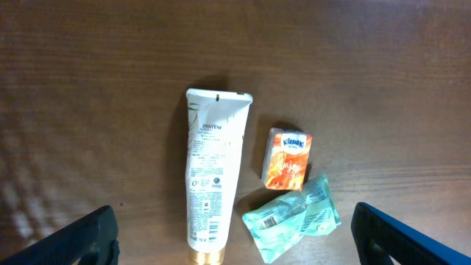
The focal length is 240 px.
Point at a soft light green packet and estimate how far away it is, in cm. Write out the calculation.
Position in the image: (299, 214)
Edge pixels: (255, 240), (331, 200)
Span in pixels = sqrt((331 - 255)**2 + (240 - 200)**2) = 86 px
Actual span ~ 11.5 cm
Depth = focal length * actual span / span in pixels = 240 * 11.5 / 86 = 32.1 cm
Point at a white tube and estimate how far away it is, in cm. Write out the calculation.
Position in the image: (218, 107)
Edge pixels: (185, 176), (238, 176)
Span in pixels = 238 - 185 = 53 px
Actual span ~ 6.1 cm
Depth = focal length * actual span / span in pixels = 240 * 6.1 / 53 = 27.6 cm
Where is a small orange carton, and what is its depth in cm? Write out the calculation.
Position in the image: (288, 146)
Edge pixels: (280, 189), (291, 130)
Span in pixels = sqrt((291 - 280)**2 + (189 - 130)**2) = 60 px
Actual span ~ 7.6 cm
Depth = focal length * actual span / span in pixels = 240 * 7.6 / 60 = 30.4 cm
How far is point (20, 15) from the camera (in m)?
0.227
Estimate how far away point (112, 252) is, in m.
0.096
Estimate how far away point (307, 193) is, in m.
0.313
